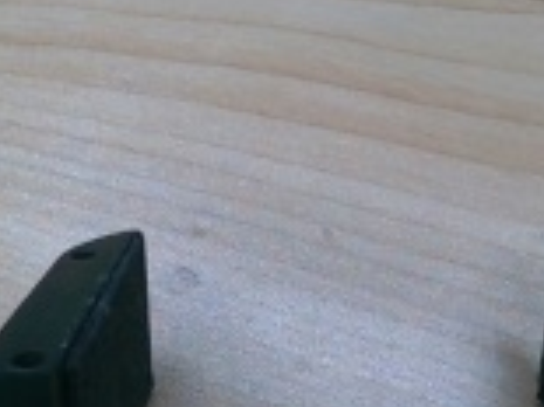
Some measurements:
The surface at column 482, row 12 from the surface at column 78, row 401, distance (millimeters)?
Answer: Around 115 millimeters.
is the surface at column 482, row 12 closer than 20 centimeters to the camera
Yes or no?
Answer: yes
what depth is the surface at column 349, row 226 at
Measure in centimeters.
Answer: Close to 12.3 centimeters.
